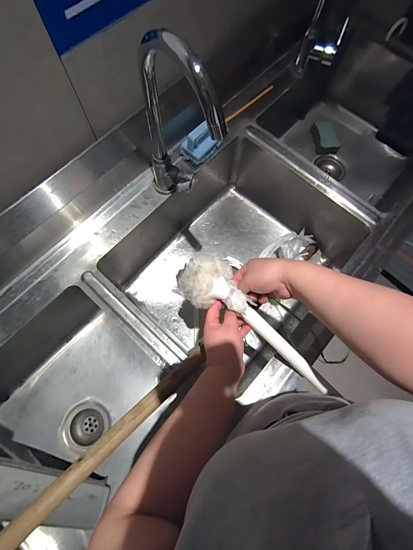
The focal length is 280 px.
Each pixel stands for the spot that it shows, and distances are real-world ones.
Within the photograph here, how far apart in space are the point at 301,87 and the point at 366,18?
22.8 centimetres

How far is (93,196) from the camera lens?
0.62 metres

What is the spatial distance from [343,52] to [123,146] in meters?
0.80

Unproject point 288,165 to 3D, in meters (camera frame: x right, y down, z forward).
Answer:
(0.205, -0.274, 0.688)

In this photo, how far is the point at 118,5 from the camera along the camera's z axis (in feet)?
1.35

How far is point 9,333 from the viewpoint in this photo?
546 mm

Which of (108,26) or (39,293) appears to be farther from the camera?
(39,293)

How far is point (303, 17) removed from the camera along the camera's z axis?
0.72m

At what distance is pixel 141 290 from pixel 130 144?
1.290ft

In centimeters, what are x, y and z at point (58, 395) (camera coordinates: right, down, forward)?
(-38.9, 31.6, 72.2)

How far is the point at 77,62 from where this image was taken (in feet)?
1.39

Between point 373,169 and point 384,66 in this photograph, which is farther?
point 373,169

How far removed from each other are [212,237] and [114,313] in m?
0.42

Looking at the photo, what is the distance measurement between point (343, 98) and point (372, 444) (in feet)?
3.71

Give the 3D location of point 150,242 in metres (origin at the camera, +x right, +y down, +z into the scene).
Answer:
(-0.155, -0.091, 0.758)

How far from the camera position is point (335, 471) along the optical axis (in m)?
0.20

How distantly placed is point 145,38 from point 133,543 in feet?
1.80

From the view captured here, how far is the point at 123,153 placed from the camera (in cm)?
60.3

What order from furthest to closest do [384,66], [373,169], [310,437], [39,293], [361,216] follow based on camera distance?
[373,169] > [384,66] > [361,216] > [39,293] > [310,437]

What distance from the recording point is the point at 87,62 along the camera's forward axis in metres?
0.44

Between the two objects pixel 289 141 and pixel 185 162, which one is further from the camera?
pixel 289 141

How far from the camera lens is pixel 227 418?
373 millimetres

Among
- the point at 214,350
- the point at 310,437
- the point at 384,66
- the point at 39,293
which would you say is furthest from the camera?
the point at 384,66
